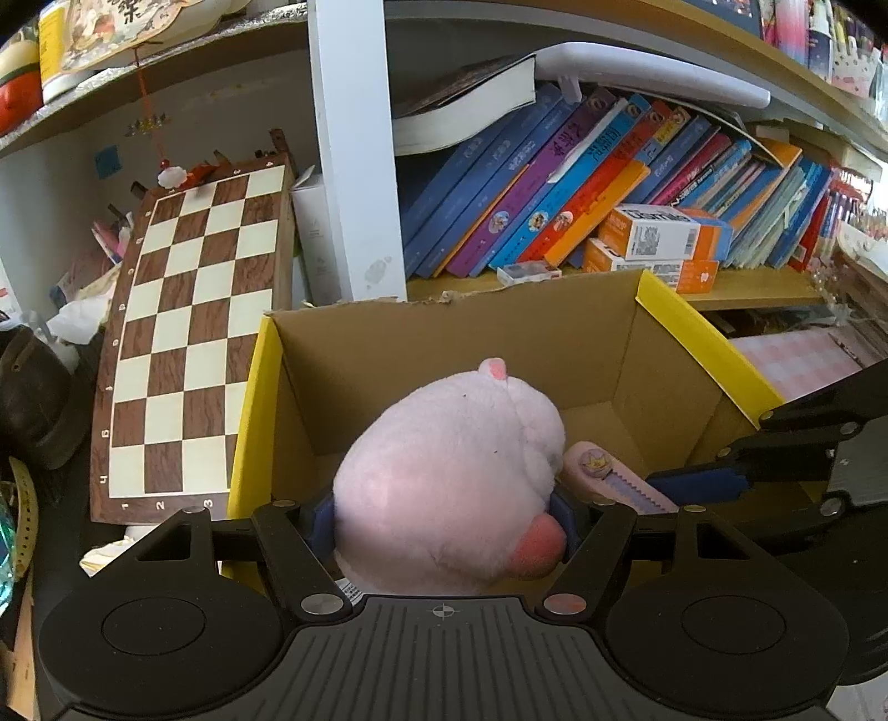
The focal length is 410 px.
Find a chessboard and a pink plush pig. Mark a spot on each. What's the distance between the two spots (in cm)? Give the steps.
Chessboard: at (189, 333), depth ~ 23.0 cm
Pink plush pig: at (450, 488), depth ~ 10.6 cm
Gap across the image ~ 17.7 cm
Depth gap = 23.0 - 10.6 = 12.4 cm
Total distance = sqrt(gap across the image**2 + depth gap**2) = sqrt(17.7**2 + 12.4**2) = 21.6 cm
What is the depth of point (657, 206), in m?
0.35
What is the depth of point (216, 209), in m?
0.27
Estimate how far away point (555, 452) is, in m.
0.14
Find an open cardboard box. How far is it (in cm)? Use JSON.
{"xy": [444, 344], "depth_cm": 24.3}
